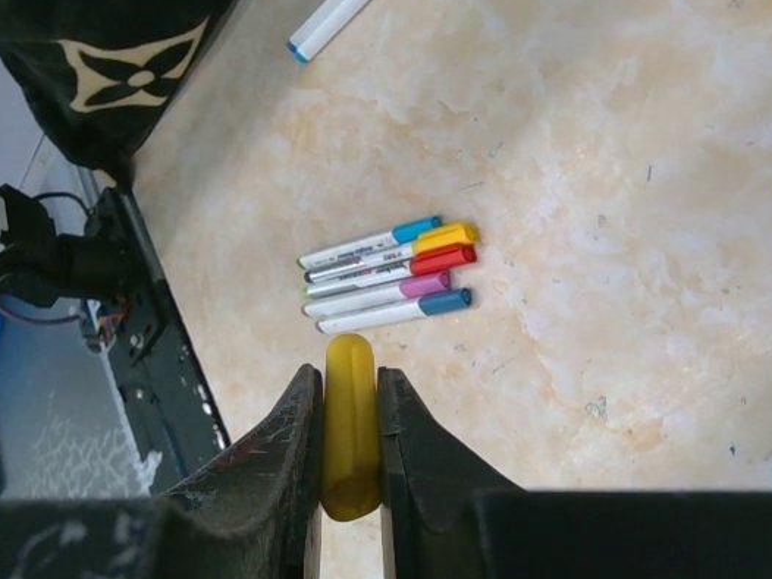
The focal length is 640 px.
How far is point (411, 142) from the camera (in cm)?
41.0
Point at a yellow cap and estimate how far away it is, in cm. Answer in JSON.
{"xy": [460, 232], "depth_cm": 36.5}
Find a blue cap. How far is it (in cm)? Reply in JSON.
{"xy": [451, 301], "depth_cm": 36.7}
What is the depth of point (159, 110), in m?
0.62
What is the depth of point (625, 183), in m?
0.31
